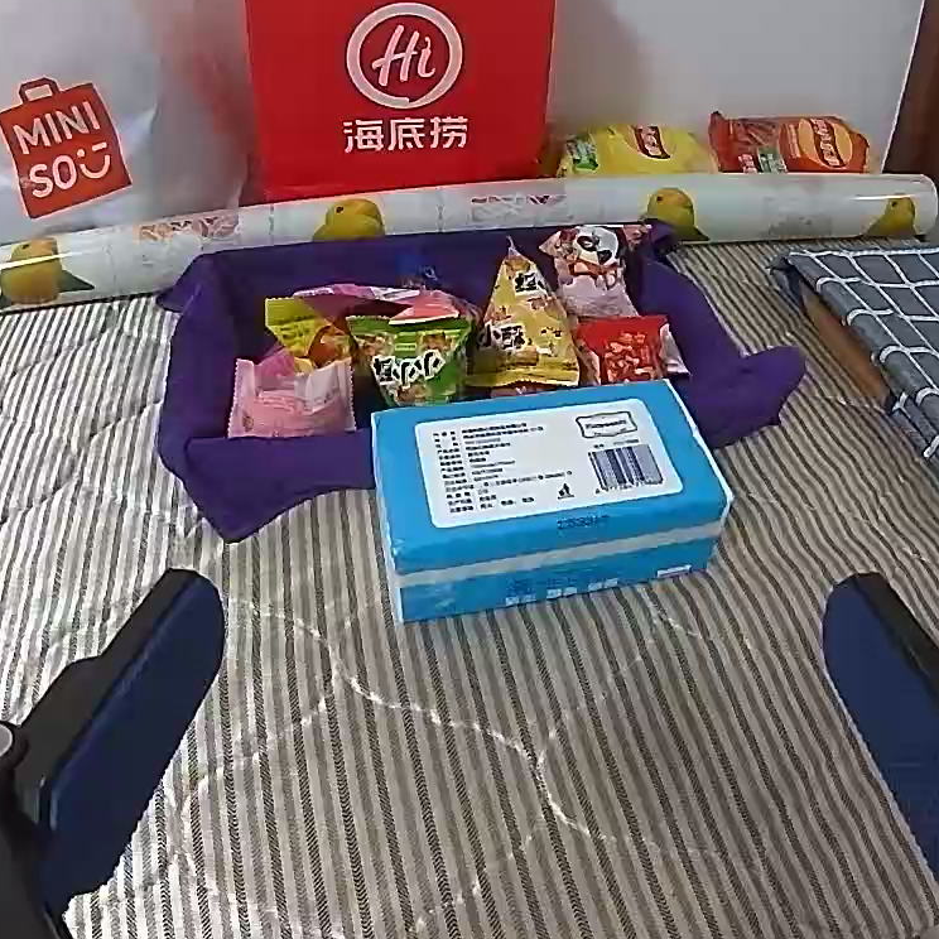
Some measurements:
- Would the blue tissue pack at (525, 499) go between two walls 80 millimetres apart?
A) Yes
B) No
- B)
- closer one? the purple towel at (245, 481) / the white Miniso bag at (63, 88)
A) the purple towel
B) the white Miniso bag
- A)
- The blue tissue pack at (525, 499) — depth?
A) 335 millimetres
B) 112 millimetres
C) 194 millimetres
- A)
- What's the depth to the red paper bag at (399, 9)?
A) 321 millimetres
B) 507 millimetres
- B)
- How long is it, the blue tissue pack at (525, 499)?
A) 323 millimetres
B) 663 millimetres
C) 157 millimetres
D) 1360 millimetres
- C)
